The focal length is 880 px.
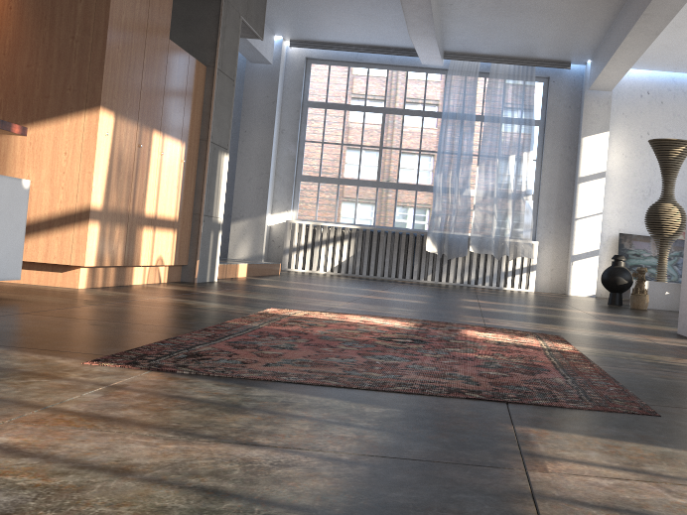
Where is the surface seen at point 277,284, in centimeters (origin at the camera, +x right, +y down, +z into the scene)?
(-70, 29, 957)

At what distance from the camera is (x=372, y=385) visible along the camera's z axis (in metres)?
2.79

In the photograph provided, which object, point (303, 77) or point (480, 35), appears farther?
point (303, 77)

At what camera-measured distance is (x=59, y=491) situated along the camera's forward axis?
4.83 ft

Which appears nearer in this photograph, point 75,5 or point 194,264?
point 75,5

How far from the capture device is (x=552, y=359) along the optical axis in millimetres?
3954

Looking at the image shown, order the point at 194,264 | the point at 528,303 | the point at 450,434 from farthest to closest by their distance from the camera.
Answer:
the point at 528,303 > the point at 194,264 > the point at 450,434

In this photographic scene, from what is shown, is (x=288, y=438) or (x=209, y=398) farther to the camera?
(x=209, y=398)

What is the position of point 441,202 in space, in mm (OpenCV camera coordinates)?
(1661, -929, 14856)

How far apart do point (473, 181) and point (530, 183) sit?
1029 mm

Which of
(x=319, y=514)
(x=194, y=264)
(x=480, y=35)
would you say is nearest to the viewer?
(x=319, y=514)

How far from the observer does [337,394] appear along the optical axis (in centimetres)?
261

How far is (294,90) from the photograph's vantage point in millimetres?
15570

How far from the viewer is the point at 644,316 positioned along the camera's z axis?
9156mm

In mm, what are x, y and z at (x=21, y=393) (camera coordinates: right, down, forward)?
(-792, 336, 2295)

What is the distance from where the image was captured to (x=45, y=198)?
632cm

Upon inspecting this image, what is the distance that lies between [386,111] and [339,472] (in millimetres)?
13952

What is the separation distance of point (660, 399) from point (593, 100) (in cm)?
1232

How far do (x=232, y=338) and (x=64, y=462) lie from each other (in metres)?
2.16

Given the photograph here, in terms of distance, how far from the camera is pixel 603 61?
1283 cm

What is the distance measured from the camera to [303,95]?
15.5 m

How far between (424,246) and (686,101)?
17.0 ft

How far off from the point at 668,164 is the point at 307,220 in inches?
253
